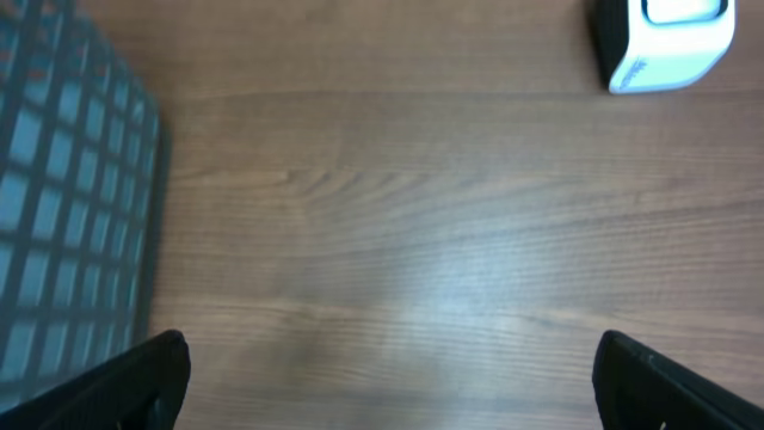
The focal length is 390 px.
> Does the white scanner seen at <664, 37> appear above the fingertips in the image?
Yes.
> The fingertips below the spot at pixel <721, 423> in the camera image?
No.
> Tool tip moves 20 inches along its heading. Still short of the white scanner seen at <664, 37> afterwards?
No
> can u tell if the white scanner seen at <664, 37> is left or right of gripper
For the white scanner seen at <664, 37>, it's right.
